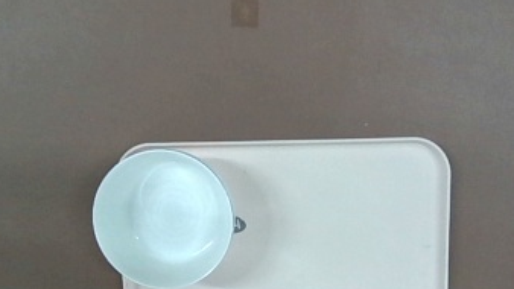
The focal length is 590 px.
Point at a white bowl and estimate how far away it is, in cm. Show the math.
Position in the image: (160, 212)
Edges: (93, 219), (233, 219)
Span in pixels = 233 − 93 = 140 px
True span ≈ 12.0 cm
Distance from the camera = focal length × true span ÷ span in pixels = 590 × 12.0 ÷ 140 = 50.6 cm
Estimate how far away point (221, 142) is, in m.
0.542
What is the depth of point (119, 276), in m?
0.567
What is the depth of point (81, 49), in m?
0.530
